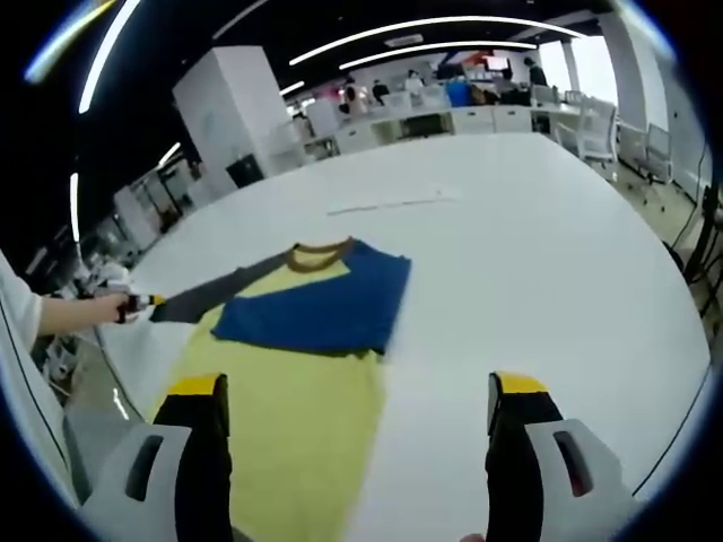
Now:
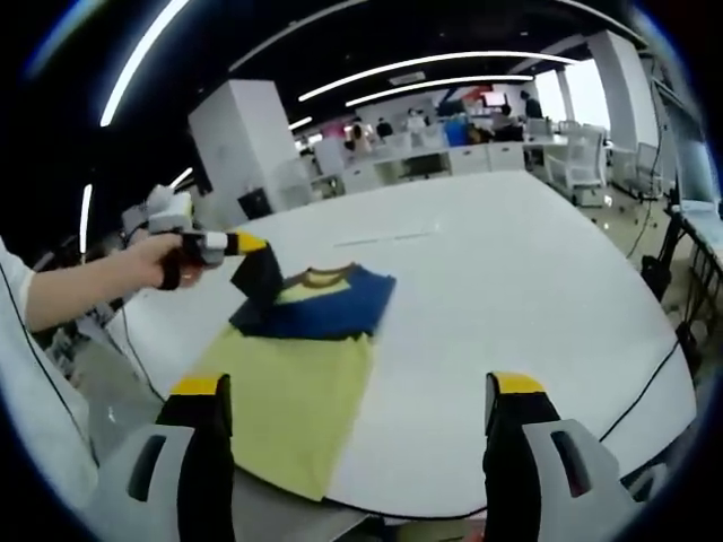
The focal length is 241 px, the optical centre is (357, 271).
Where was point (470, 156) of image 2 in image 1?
[474, 117]
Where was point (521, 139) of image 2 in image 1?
[528, 104]
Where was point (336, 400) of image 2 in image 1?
[336, 447]
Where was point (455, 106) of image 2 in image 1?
[455, 69]
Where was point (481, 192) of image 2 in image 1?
[499, 154]
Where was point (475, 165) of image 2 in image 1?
[479, 127]
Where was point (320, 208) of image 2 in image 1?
[312, 171]
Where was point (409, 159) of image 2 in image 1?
[408, 119]
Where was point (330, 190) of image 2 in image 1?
[325, 152]
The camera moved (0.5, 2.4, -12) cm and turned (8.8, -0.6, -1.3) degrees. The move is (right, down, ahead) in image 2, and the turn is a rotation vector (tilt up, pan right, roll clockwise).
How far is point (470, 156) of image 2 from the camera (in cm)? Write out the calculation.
Same point in image 1: (474, 117)
Lens distortion: too large to triangulate
Estimated depth ≈ 194.9 cm
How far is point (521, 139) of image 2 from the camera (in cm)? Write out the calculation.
Same point in image 1: (528, 104)
Lens distortion: too large to triangulate
Estimated depth ≈ 175.2 cm
